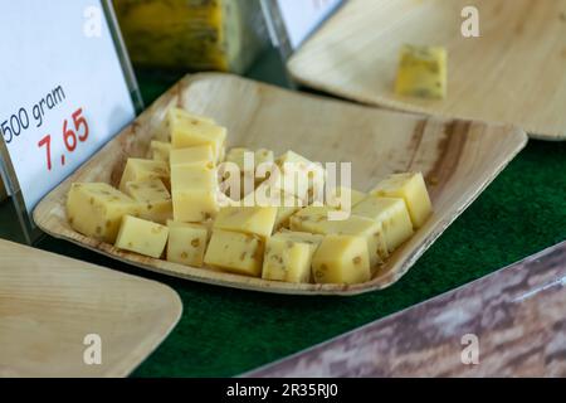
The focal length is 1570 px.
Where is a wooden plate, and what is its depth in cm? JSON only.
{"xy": [313, 139], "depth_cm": 71.1}
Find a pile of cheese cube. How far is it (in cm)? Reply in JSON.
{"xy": [240, 224], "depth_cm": 60.6}
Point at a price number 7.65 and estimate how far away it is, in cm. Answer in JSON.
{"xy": [68, 136], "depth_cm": 66.6}
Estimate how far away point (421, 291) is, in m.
0.604
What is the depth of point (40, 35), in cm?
65.2
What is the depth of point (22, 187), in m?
0.637
